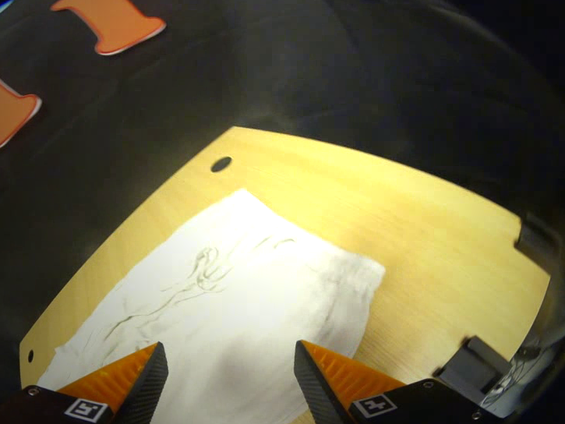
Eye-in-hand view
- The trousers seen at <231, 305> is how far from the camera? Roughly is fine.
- 0.28 metres.
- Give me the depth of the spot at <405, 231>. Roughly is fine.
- 0.28 metres.
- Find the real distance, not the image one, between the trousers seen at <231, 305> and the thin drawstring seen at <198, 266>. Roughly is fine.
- 0.09 metres.
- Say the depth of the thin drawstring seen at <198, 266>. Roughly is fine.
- 0.33 metres.
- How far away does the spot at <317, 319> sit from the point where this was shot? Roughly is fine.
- 0.23 metres.
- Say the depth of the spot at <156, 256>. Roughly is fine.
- 0.39 metres.
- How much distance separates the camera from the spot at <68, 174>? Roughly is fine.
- 0.39 metres.
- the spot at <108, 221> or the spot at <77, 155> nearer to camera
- The spot at <77, 155>.
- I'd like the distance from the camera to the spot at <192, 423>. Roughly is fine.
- 0.17 metres.
